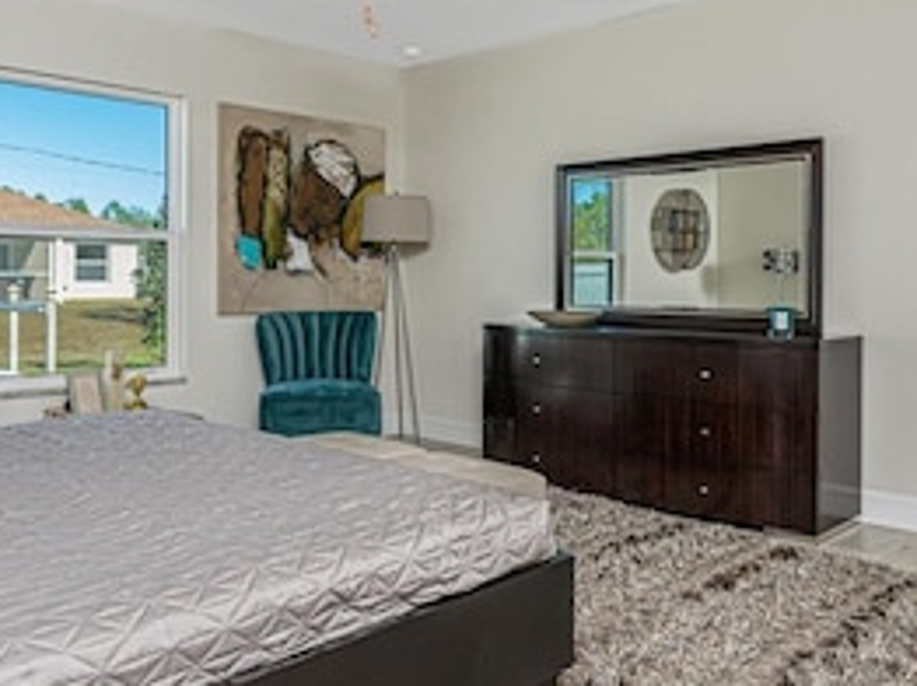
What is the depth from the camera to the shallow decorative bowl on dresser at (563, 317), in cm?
500.0
